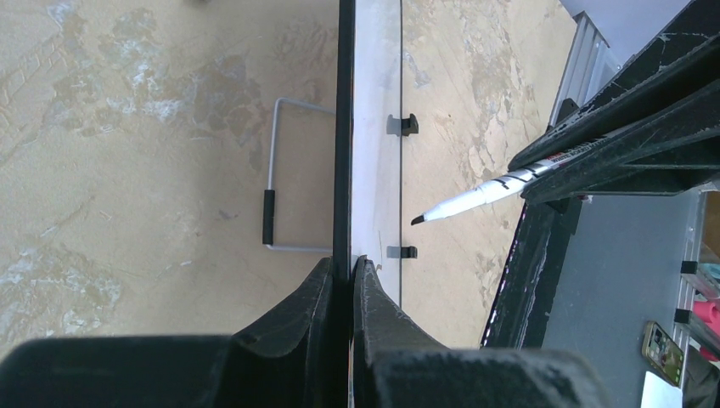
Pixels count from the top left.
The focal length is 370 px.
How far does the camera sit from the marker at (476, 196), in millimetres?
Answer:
About 165 mm.
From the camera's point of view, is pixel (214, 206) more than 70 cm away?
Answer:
No
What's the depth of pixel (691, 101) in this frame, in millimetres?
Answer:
Pixel (691, 101) sits about 131 mm away.
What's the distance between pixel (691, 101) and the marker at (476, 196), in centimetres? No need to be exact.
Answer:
8 cm or so.
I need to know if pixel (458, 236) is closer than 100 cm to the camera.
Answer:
Yes
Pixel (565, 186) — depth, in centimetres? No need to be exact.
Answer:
16 cm from the camera.
